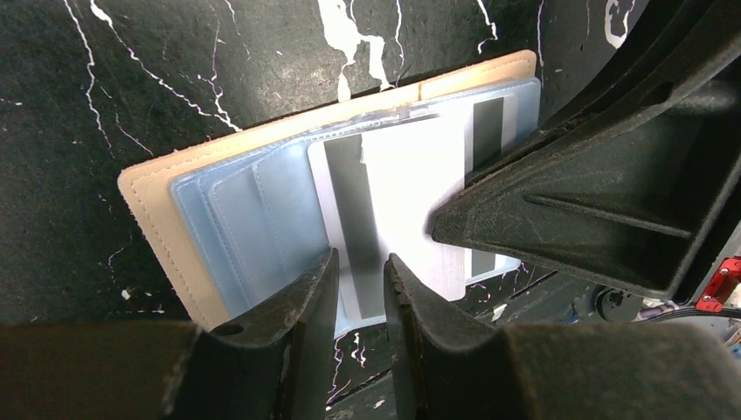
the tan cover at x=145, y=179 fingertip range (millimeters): 78
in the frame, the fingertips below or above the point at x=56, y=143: below
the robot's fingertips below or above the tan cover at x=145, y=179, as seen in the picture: below
